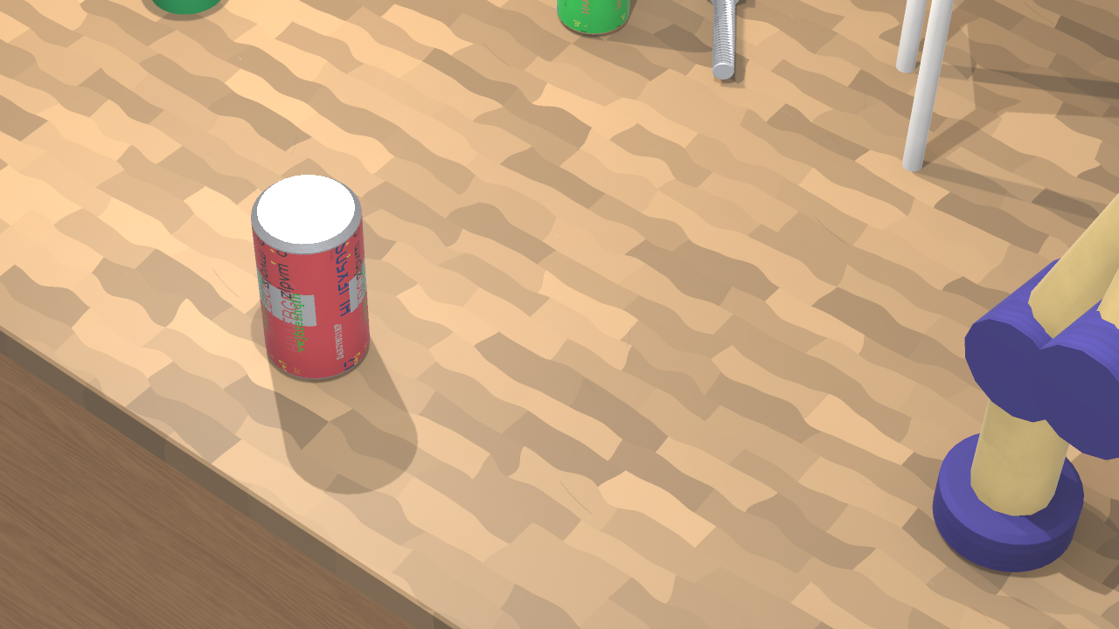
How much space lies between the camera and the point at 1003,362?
4.024 feet

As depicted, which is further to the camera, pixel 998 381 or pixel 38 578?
pixel 38 578

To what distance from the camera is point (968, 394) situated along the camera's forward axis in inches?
56.19

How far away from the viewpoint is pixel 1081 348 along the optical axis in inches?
42.34

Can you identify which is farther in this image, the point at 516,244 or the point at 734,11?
the point at 734,11

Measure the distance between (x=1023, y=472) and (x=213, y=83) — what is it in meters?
0.650

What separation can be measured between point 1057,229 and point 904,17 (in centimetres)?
19.2

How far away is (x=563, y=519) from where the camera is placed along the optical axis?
1355mm

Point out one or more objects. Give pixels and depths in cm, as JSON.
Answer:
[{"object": "bolt", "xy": [724, 38], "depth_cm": 161.9}]

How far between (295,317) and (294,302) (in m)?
0.013

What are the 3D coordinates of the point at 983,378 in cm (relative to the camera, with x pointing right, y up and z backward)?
(23.3, -3.5, -124.6)

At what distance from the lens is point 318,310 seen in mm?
1373

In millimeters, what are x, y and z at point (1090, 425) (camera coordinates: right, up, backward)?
(257, -54, -1097)

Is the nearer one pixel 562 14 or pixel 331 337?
pixel 331 337

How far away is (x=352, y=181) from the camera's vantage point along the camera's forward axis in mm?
1544

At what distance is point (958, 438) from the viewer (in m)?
1.403

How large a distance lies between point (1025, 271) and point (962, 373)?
0.104 metres

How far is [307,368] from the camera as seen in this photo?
4.632 ft
